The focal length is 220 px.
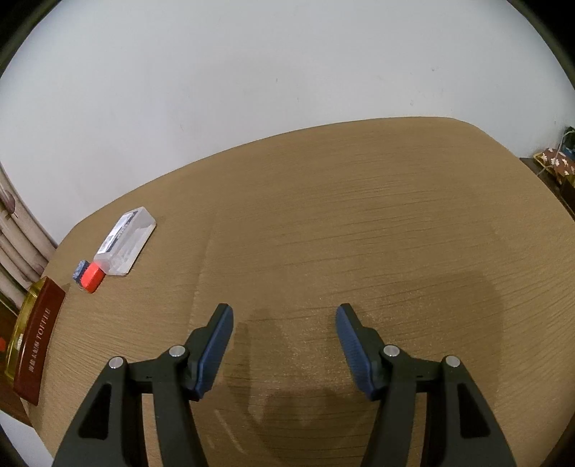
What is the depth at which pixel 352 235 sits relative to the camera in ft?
0.569

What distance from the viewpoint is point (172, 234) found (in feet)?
0.819

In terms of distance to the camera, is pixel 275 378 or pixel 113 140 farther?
pixel 113 140

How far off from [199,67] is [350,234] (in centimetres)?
38.4

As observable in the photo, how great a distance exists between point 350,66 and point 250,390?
1.483 feet

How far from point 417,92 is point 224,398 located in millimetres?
515

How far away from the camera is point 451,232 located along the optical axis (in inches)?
5.70

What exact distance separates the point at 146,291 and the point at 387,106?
0.470 metres

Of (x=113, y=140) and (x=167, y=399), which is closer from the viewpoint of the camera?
(x=167, y=399)

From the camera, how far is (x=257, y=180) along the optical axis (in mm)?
271

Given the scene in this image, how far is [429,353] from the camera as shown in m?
0.098

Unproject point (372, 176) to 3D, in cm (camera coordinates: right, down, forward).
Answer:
(9.4, -7.5, 21.6)

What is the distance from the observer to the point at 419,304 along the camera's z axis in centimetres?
12.0

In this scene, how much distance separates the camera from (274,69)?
28.9cm

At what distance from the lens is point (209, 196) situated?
282mm

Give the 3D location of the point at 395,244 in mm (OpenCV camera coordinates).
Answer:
(85, -2, 155)

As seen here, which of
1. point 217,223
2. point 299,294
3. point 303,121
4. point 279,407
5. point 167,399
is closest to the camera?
point 167,399

